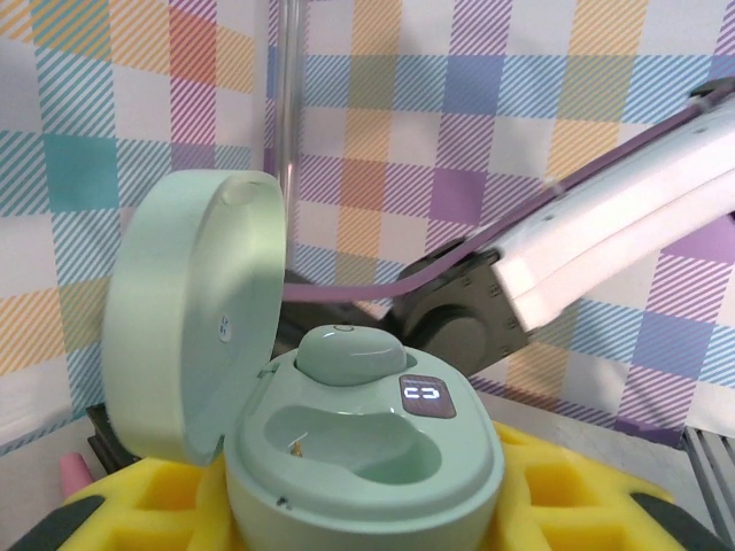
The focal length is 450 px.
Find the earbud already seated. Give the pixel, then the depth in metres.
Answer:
[345, 350], 0.083 metres

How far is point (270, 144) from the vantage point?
0.851m

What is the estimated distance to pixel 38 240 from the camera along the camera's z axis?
0.507 m

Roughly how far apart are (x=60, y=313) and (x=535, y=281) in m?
0.551

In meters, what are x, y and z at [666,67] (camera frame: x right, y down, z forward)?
(0.414, -0.285, 0.605)

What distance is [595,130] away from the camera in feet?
2.148

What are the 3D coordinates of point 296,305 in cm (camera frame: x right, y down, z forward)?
(-3.6, 1.6, 25.2)

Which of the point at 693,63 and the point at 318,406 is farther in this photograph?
the point at 693,63

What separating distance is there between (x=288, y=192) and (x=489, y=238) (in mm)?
664

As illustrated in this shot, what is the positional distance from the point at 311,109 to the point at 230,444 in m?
0.851

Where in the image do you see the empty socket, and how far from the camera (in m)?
[356, 442], 0.070 m

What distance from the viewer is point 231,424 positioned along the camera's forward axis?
69 millimetres

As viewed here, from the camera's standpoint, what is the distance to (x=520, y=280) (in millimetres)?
244

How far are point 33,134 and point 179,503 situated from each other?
56.0 cm

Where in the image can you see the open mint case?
(368, 482)

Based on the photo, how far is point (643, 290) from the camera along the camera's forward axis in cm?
66.6

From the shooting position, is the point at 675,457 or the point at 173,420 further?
the point at 675,457

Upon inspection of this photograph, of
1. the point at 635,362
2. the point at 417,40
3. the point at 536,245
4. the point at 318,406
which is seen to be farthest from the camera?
the point at 417,40

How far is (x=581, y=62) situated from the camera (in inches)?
25.39

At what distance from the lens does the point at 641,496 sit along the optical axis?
2.40 inches

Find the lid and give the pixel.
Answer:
(188, 310)
